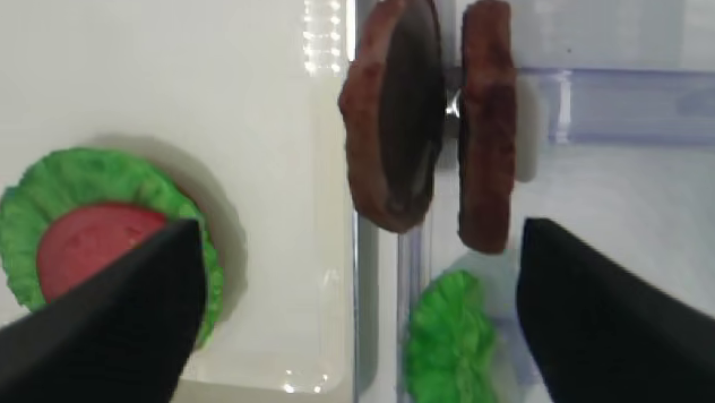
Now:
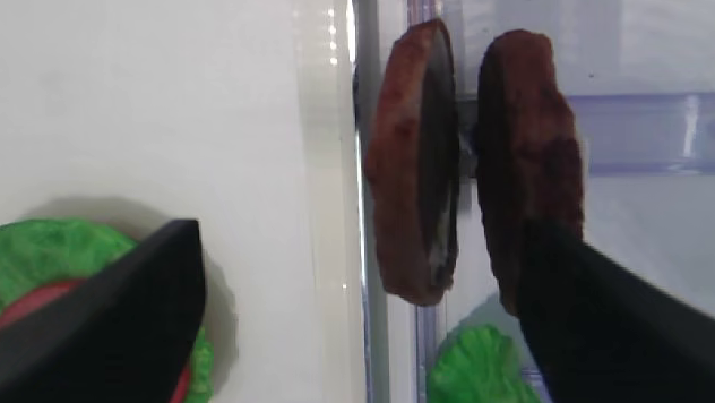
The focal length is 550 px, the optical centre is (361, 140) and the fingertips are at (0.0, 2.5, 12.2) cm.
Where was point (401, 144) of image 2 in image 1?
[368, 83]
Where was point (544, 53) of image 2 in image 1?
[501, 16]
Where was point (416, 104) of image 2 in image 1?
[384, 52]
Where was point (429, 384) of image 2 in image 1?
[411, 322]
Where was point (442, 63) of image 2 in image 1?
[426, 27]
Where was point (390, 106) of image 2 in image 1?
[363, 52]
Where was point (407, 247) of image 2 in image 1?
[370, 170]
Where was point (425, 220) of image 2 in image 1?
[387, 150]
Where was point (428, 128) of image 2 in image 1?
[398, 76]
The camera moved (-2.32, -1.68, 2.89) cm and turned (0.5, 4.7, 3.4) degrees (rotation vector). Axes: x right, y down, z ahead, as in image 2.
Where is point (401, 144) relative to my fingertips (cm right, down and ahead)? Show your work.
Match in image 1: (368, 83)
Lens distortion: small
With the camera's turn undone = (368, 83) rotated by (-0.5, -4.7, -3.4) degrees = (320, 89)
Disparity in x = 320 - 401 = -81 px
Pixels from centre = 320 - 361 = -41 px
Depth = (focal length * move right - pixels from centre * move ahead) / disparity = (550 * (-2.32) - (-41) * 2.89) / (-81) = (-1276 - (-118.49)) / (-81) = -1157.51 / (-81) = 14.3 cm
Right of the camera = (x - centre x) * depth / focal length = (401 - 361) * 14.3 / 550 = 1.0 cm
Down from the camera = (y - centre y) * depth / focal length = (144 - 140) * 14.3 / 550 = 0.1 cm
From the fingertips = (right, down, depth) - fingertips = (1.0, 0.1, 14.3) - (0.0, 2.5, 12.2) = (1.0, -2.4, 2.1) cm
Between the fingers? no
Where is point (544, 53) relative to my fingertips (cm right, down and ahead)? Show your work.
Match in image 1: (501, 16)
Lens distortion: small
With the camera's turn undone = (501, 16) rotated by (-0.5, -4.7, -3.4) degrees = (446, 16)
Disparity in x = 446 - 544 = -98 px
Pixels from centre = 446 - 361 = 85 px
Depth = (focal length * move right - pixels from centre * move ahead) / disparity = (550 * (-2.32) - 85 * 2.89) / (-98) = (-1276 - 245.65) / (-98) = -1521.65 / (-98) = 15.5 cm
Right of the camera = (x - centre x) * depth / focal length = (544 - 361) * 15.5 / 550 = 5.2 cm
Down from the camera = (y - centre y) * depth / focal length = (53 - 140) * 15.5 / 550 = -2.5 cm
From the fingertips = (right, down, depth) - fingertips = (5.2, -2.5, 15.5) - (0.0, 2.5, 12.2) = (5.2, -5.0, 3.3) cm
Between the fingers? no
